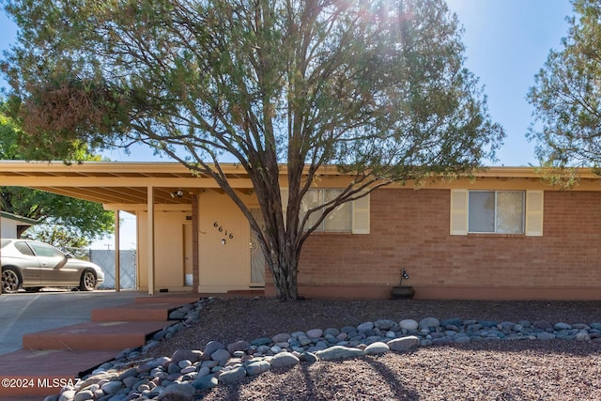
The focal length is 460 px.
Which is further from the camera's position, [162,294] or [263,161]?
[162,294]

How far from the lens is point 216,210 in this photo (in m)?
12.5

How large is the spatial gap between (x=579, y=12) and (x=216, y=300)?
28.5 ft

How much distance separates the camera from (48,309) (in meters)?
9.96

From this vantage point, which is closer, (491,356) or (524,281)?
(491,356)

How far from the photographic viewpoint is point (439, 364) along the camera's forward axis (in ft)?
16.3

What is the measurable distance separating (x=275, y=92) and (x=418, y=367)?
13.0 ft

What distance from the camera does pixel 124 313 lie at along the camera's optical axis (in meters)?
8.52

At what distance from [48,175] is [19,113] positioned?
4.65 meters

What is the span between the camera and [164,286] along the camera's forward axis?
14.8 meters

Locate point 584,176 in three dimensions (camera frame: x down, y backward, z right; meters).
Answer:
(-0.52, -9.82, 6.02)

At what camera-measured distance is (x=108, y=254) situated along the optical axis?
20.4m

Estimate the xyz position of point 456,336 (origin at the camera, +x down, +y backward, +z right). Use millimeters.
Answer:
(1879, -6398, 2158)

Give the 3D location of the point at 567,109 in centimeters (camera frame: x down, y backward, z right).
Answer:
(-171, -870, 501)

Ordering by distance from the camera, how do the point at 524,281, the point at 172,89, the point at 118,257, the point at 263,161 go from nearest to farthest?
the point at 172,89 → the point at 263,161 → the point at 524,281 → the point at 118,257

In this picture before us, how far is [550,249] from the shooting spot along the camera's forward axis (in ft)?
34.8

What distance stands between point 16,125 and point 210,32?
345 centimetres

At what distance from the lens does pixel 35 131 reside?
6770 mm

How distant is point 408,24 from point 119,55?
14.7ft

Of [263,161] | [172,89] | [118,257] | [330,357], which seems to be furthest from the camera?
[118,257]

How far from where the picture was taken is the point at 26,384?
554 centimetres

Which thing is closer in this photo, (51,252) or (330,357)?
(330,357)

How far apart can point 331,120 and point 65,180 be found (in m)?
7.26
